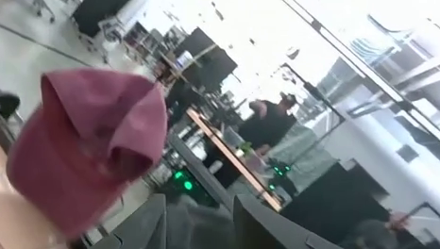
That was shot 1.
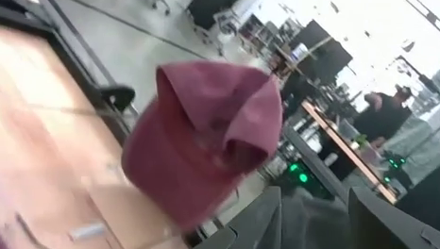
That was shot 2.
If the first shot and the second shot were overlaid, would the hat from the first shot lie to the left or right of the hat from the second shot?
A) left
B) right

A) left

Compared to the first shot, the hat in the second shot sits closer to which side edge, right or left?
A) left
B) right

B) right

